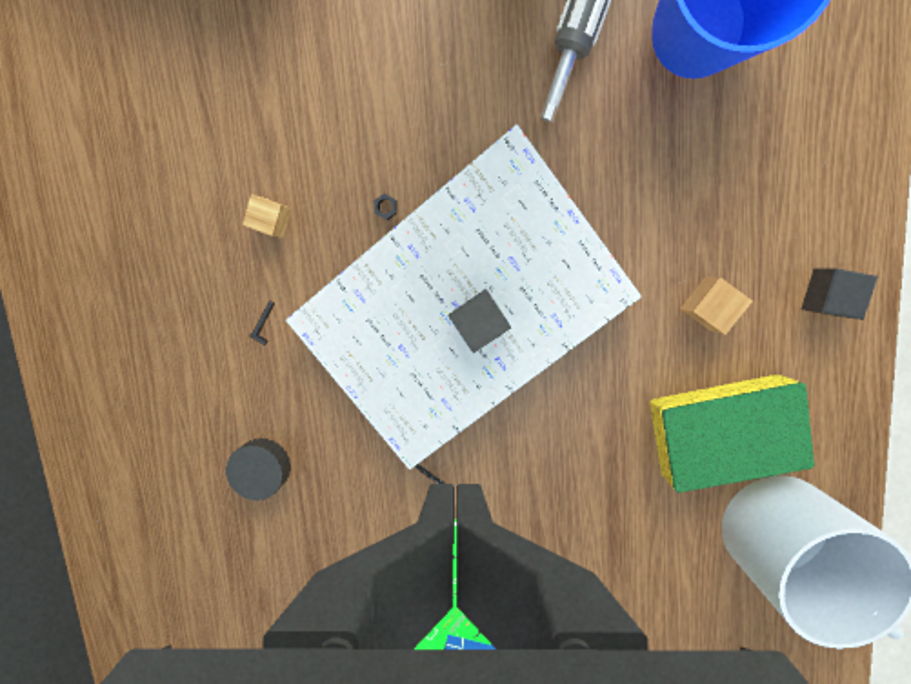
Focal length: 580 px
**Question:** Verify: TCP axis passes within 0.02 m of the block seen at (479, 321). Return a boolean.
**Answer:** false

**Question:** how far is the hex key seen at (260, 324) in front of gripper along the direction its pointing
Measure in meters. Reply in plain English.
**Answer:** About 0.311 m.

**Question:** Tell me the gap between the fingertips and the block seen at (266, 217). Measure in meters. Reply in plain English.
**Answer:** Looks like 0.339 m.

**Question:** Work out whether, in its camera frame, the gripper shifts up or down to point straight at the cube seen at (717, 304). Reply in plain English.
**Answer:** Up, as the camera sees it.

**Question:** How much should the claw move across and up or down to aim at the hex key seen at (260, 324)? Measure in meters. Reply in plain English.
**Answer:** Move 0.153 m left and 0.022 m up.

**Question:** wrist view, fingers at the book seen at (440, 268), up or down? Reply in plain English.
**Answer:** Up, in its own frame.

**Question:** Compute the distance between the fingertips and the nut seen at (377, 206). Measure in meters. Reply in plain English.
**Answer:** 0.327 m, roughly.

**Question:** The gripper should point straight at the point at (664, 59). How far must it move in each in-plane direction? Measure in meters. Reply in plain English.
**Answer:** Roughly 0.141 m right and 0.203 m up.

